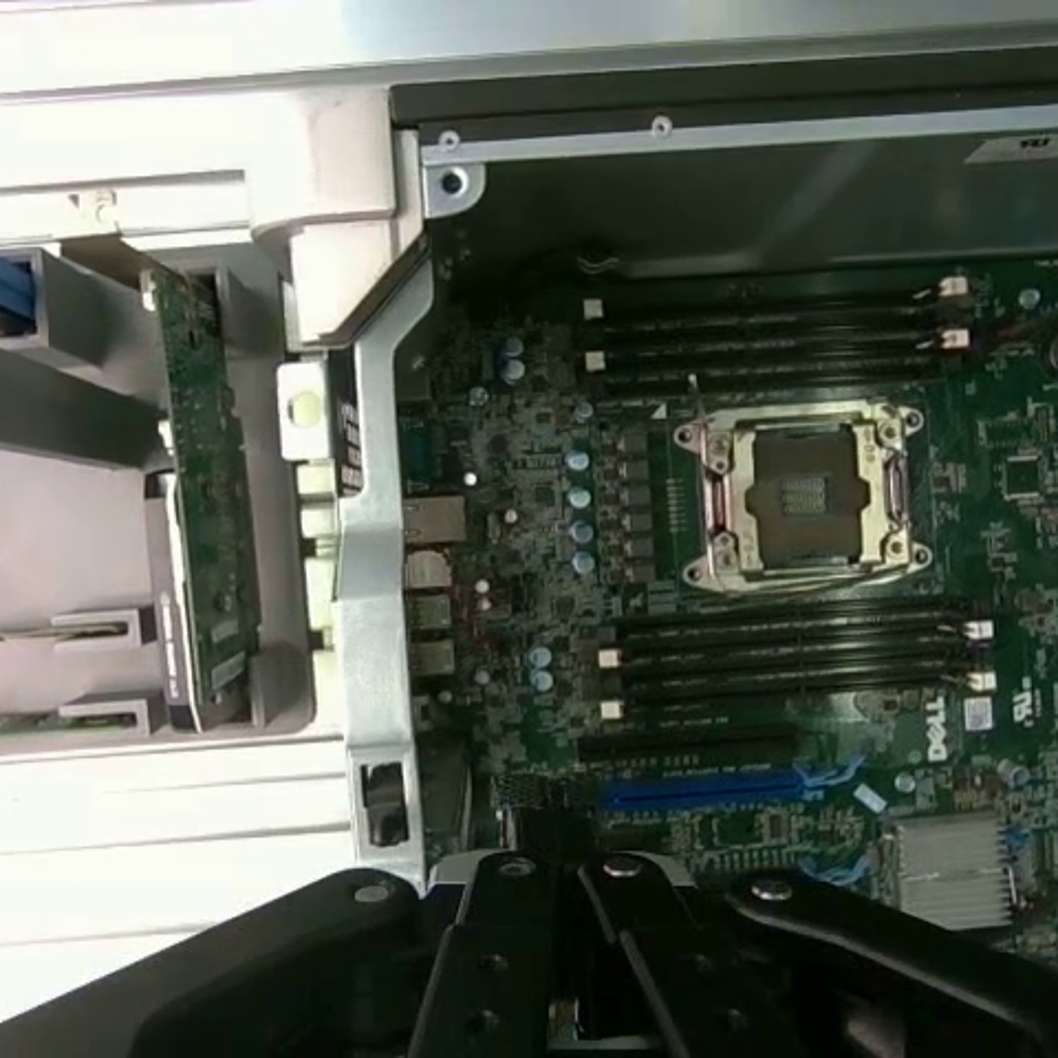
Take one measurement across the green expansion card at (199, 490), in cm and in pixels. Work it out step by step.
True size: about 15.6 cm
Edge pixels: (185, 279), (215, 721)
Size in the image = sqrt((215 - 185)^2 + (721 - 279)^2) = 443 px
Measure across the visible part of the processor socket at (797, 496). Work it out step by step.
True size: about 8.4 cm
Edge pixels: (703, 503), (906, 490)
Size in the image = sqrt((906 - 703)^2 + (503 - 490)^2) = 203 px
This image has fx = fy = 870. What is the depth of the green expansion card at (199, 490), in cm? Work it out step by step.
Distance from the camera = focal length * true size / size in the image = 870 * 15.6 / 443 = 30.6 cm
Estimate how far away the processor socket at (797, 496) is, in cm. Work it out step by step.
Distance from the camera = focal length * true size / size in the image = 870 * 8.4 / 203 = 36.0 cm
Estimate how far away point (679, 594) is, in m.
0.354
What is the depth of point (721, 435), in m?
0.351
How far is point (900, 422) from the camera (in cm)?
35.2
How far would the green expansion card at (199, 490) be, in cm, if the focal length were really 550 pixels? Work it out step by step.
Distance from the camera = focal length * true size / size in the image = 550 * 15.6 / 443 = 19.4 cm
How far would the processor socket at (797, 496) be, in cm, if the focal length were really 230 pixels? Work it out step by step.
Distance from the camera = focal length * true size / size in the image = 230 * 8.4 / 203 = 9.5 cm
